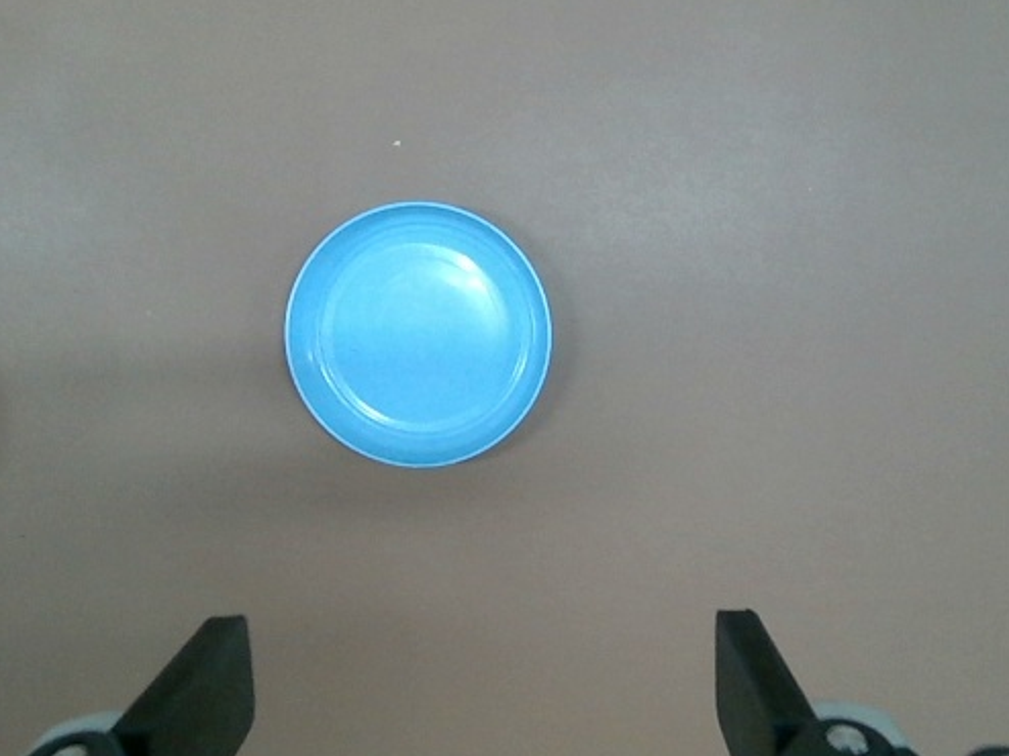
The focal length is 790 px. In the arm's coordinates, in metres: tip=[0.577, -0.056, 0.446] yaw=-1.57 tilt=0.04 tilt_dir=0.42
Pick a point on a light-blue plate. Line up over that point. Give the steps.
Light-blue plate: at (419, 334)
Going straight down, the gripper lands at: (524, 372)
Gap right in the picture ≈ -0.080 m
Gap up in the picture ≈ 0.028 m
Picture right, in the arm's axes = (cos(yaw), sin(yaw)) = (cos(-1.57), sin(-1.57)) = (0.001, -1.000)
Picture up, in the arm's axes = (-sin(yaw), cos(yaw)) = (1.000, 0.001)
Move = gap right × picture right + gap up × picture up = -0.080 × (0.001, -1.000) + 0.028 × (1.000, 0.001) = (0.028, 0.080) m
New position = tip + move = (0.577, -0.056) + (0.028, 0.080) = (0.605, 0.024) m
Length of the move = √(0.028² + 0.080²) = 0.085 m
Lined up before the move (within 0.02 m)? 0.085 ≥ 0.02, so no
